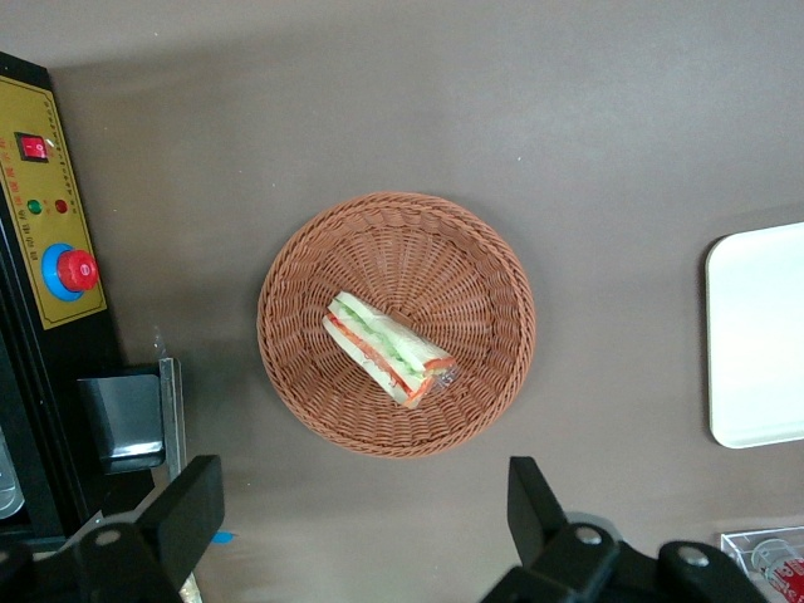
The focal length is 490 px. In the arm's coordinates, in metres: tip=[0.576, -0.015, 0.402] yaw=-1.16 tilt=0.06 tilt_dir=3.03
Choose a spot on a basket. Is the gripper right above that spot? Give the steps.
Basket: at (476, 264)
Where the gripper would land: (403, 278)
Error right in the picture ≈ 0.081 m
Error up in the picture ≈ 0.015 m
Picture right, in the arm's axes = (cos(yaw), sin(yaw)) = (cos(-1.16), sin(-1.16)) = (0.399, -0.917)
Picture up, in the arm's axes = (-sin(yaw), cos(yaw)) = (0.917, 0.399)
Move = error right * picture right + error up * picture up = 0.081 * (0.399, -0.917) + 0.015 * (0.917, 0.399) = (0.046, -0.068) m
Target = tip + move = (0.576, -0.015) + (0.046, -0.068) = (0.622, -0.083) m
Distance to move = sqrt(0.046^2 + (-0.068)^2) = 0.082 m
Lined up (within 0.02 m)? 0.082 >= 0.02, so no
